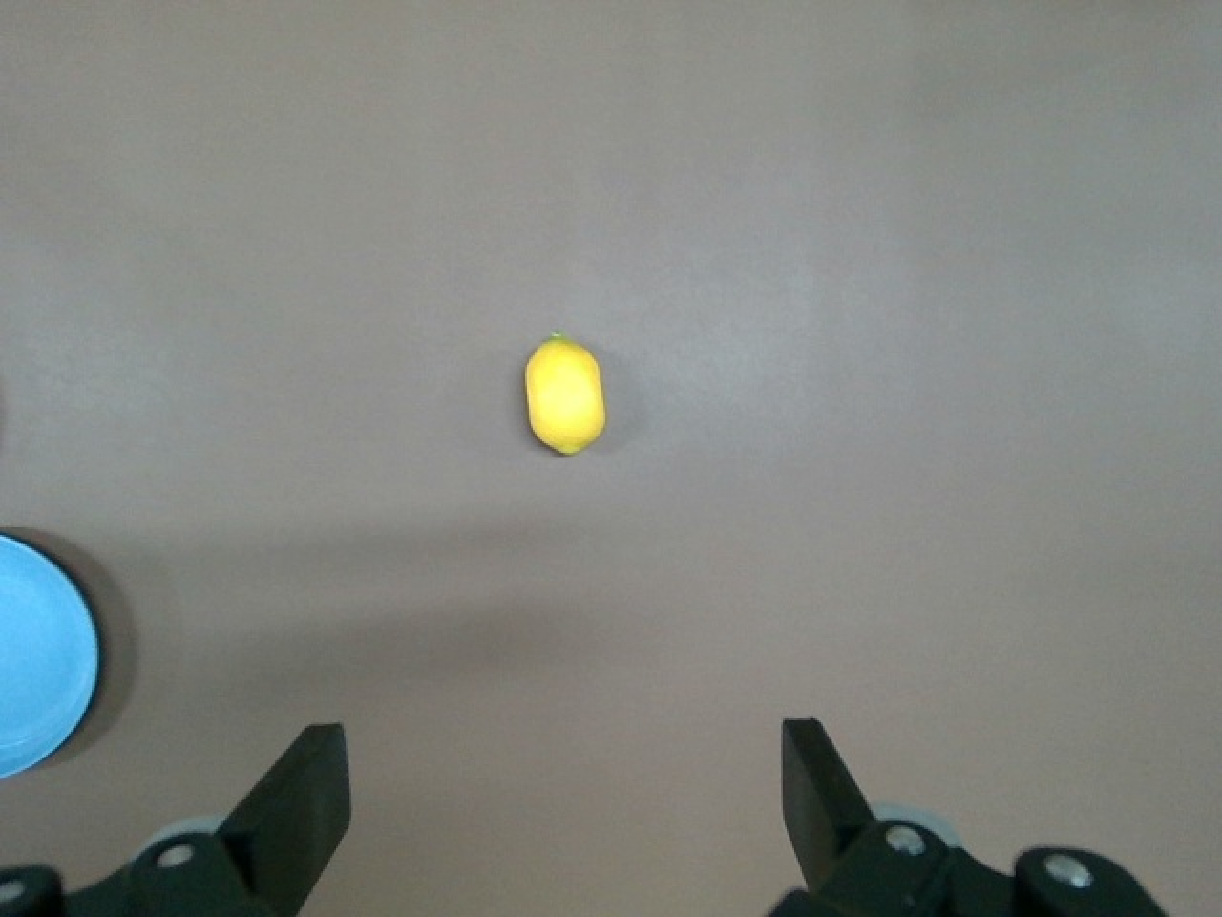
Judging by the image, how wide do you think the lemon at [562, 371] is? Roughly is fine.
0.05 metres.

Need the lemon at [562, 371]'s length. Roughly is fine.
0.09 metres.

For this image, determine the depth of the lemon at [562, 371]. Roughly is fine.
0.53 metres.

